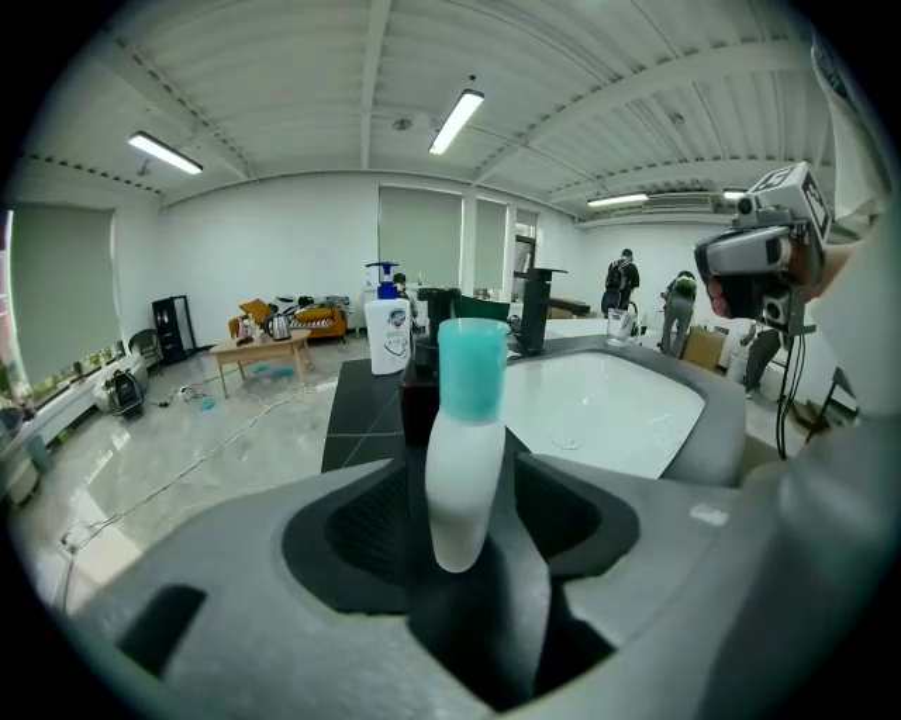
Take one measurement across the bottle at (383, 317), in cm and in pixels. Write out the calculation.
Actual size: about 6.5 cm
Endpoints: (367, 319), (409, 315)
Size in the image = sqrt((409 - 367)^2 + (319 - 315)^2) = 42 px
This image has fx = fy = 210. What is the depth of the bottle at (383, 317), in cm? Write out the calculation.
Distance = focal length * actual size / size in the image = 210 * 6.5 / 42 = 32.5 cm
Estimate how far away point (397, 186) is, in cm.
306.2
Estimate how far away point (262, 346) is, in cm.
142.6
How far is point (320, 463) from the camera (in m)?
0.998
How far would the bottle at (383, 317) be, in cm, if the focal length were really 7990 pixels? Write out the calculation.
Distance = focal length * actual size / size in the image = 7990 * 6.5 / 42 = 1236.5 cm
